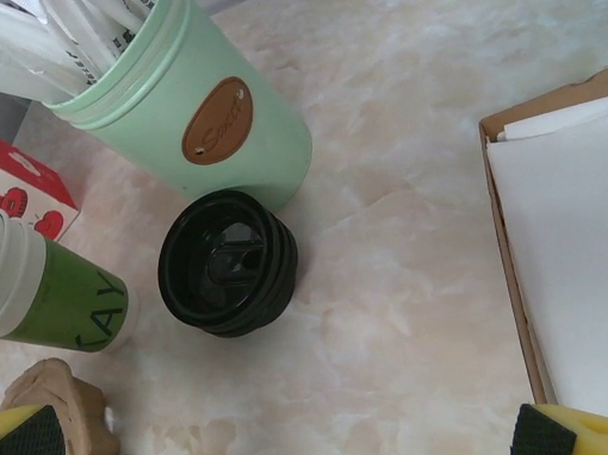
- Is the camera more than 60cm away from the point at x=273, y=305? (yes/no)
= No
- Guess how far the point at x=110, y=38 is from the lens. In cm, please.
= 23.0
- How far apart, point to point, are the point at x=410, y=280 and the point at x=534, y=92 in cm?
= 13.5
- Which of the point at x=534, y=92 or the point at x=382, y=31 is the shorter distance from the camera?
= point at x=534, y=92
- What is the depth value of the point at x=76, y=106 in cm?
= 24.8
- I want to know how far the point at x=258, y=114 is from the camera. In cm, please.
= 30.6
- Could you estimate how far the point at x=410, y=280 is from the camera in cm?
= 27.5
